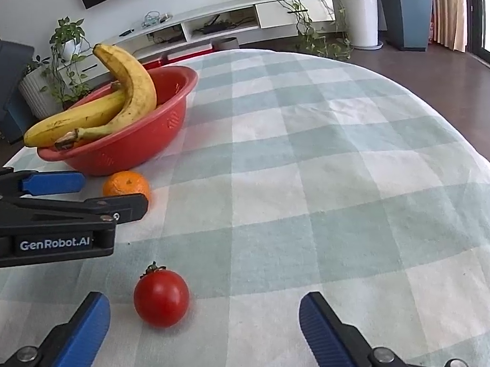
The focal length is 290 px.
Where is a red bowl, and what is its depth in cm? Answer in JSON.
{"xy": [131, 146], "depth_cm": 24.9}
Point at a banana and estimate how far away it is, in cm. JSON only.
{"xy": [97, 112], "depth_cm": 27.8}
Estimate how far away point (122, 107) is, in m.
0.29
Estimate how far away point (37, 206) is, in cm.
13.4
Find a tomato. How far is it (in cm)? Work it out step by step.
Pixel: (160, 294)
Opposite edges: (137, 283), (186, 312)
Size in pixels = √((186 - 137)² + (312 - 283)²) = 57 px
Physical size ≈ 3.1 cm
Depth = focal length × physical size / size in pixels = 290 × 3.1 / 57 = 15.8 cm
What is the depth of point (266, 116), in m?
0.29
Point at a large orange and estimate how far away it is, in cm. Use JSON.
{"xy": [123, 183], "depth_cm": 22.7}
